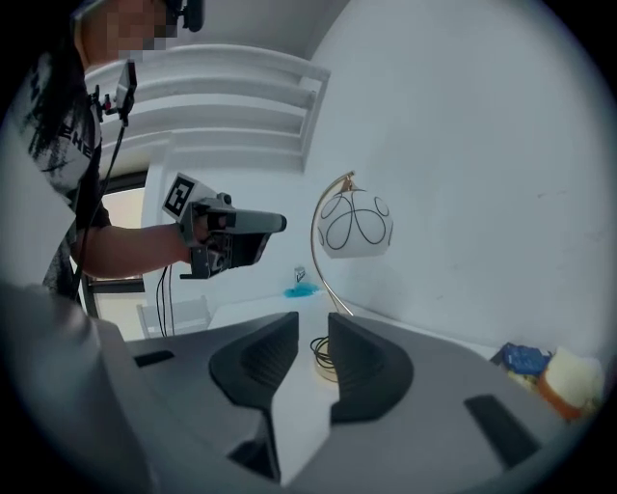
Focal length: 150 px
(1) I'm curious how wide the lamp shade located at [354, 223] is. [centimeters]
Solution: 12.0 centimeters, roughly.
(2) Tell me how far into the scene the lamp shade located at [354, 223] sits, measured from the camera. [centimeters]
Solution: About 20.5 centimeters from the camera.
